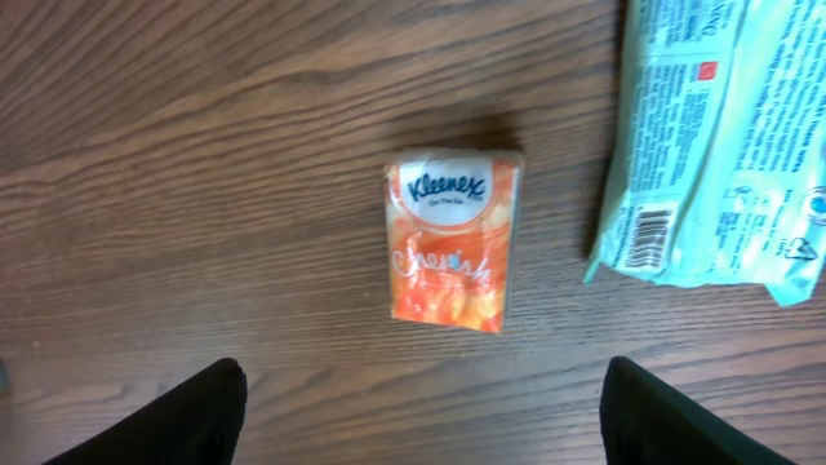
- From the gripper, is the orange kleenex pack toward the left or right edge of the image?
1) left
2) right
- 2)
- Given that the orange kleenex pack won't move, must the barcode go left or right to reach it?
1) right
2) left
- 2)
